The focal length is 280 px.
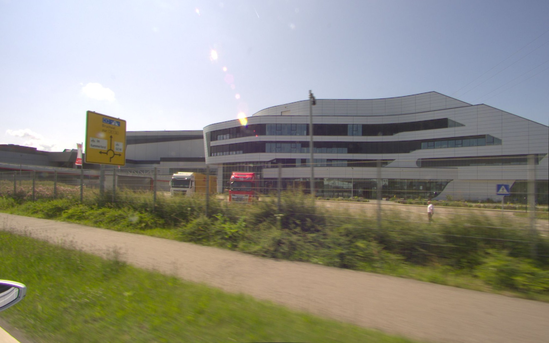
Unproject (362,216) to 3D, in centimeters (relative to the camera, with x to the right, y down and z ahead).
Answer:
(201, 87, 645)

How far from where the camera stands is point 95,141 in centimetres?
1304

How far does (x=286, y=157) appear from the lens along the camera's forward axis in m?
67.1

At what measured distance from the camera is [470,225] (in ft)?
18.2

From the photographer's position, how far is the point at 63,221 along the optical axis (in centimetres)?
1050

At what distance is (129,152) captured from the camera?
47.9ft

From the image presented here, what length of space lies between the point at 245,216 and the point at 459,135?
210 feet

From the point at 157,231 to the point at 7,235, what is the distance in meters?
3.28

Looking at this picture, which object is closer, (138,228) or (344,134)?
(138,228)

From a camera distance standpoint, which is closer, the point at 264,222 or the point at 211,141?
the point at 264,222

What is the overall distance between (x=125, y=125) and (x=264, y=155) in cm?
5327

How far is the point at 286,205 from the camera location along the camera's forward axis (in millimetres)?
7452

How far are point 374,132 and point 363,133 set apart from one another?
261 cm

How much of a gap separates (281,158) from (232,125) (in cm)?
1628

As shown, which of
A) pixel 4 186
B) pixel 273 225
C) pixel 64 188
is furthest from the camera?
pixel 4 186

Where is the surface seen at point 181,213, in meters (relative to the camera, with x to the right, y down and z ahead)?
(-3.08, 1.18, 9.23)

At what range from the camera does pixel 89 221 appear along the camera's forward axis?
33.1 feet

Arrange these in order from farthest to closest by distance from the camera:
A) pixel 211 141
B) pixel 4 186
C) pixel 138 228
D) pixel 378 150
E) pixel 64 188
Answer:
pixel 211 141
pixel 378 150
pixel 4 186
pixel 64 188
pixel 138 228

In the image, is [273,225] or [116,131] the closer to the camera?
[273,225]

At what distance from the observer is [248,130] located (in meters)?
69.7

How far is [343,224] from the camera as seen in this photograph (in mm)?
6728

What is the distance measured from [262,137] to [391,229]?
6245 centimetres

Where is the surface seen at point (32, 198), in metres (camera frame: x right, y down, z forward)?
(-13.06, 1.11, 15.14)
